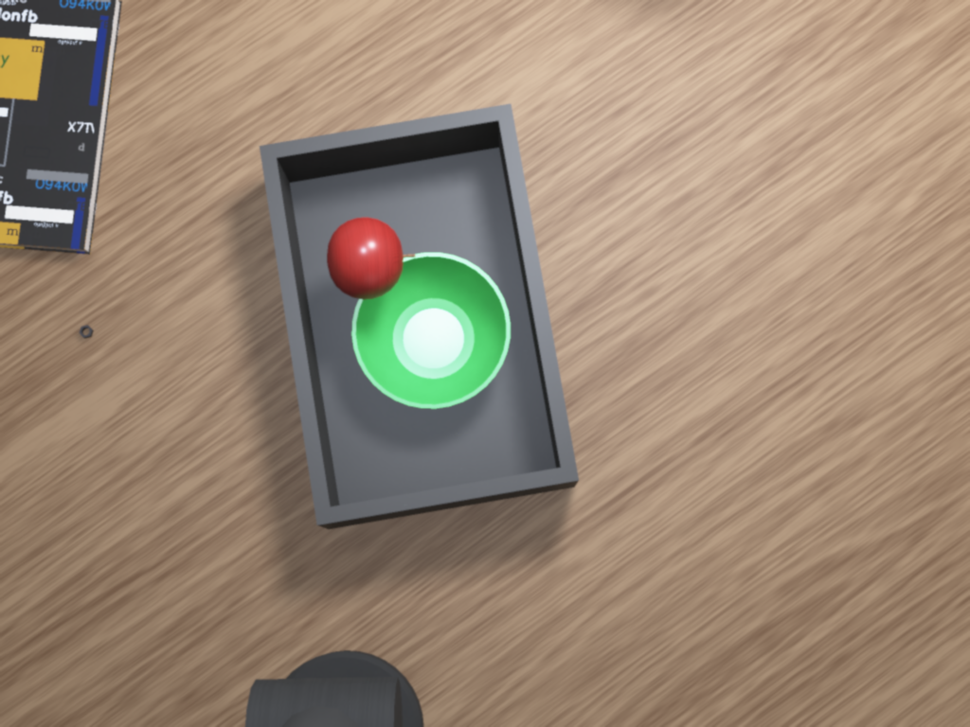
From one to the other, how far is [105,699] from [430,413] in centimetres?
34.1

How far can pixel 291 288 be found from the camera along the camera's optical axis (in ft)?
3.76

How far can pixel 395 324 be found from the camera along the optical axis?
120.9 centimetres

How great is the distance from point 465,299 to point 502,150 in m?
0.12

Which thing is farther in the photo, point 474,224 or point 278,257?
point 474,224

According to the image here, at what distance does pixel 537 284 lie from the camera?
1.14 m

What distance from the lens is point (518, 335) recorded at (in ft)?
3.98

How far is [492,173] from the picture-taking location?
1233 mm

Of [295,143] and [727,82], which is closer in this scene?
[295,143]

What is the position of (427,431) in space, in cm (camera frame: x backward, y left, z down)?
(-120.0, 4.6, 5.5)

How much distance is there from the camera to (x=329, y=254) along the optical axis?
3.719 ft

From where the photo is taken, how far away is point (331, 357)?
1211 mm

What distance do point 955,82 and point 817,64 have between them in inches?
4.53

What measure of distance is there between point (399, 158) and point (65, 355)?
0.32 meters

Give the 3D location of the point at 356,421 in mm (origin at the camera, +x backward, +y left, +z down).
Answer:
(-1202, 104, 47)

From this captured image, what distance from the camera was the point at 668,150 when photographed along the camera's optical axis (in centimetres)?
123.7

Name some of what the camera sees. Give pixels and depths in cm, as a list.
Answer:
- bowl [433, 332]: 120.9 cm
